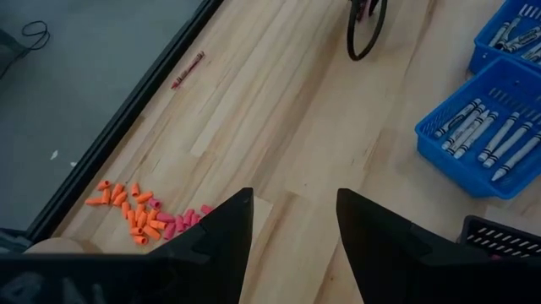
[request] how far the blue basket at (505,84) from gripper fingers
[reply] 38.6 cm
